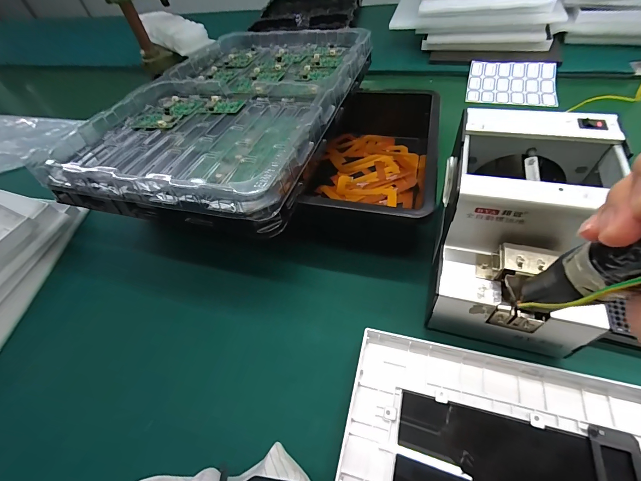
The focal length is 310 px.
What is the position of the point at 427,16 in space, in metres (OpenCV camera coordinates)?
(0.228, -0.479, 0.663)

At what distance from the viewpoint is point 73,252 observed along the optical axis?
51.5cm

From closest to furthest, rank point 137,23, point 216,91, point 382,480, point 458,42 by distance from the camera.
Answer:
point 382,480
point 216,91
point 458,42
point 137,23

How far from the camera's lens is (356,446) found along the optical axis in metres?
0.269

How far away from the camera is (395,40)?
742mm

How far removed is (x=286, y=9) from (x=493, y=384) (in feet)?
4.172

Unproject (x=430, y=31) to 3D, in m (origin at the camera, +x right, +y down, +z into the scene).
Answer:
(0.244, -0.464, 0.689)

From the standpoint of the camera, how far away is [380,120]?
2.070 ft

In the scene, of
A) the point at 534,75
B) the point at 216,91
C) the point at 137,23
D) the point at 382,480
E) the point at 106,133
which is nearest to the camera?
the point at 382,480

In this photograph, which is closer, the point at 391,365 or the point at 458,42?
the point at 391,365

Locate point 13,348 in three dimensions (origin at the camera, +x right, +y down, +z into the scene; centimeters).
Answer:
(-42.0, 14.8, 42.4)

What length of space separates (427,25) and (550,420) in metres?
0.752

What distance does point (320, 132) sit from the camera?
1.230ft

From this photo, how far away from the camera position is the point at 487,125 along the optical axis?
0.934 feet

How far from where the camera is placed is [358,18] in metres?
0.920

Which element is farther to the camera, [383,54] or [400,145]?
[383,54]

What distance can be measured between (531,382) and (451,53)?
0.710 meters

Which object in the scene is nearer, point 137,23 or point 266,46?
point 266,46

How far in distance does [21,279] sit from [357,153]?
555 mm

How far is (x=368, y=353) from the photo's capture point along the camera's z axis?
12.23 inches

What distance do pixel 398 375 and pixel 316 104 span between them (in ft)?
1.051

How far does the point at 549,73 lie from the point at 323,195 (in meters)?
0.540

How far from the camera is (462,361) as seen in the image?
0.296 metres
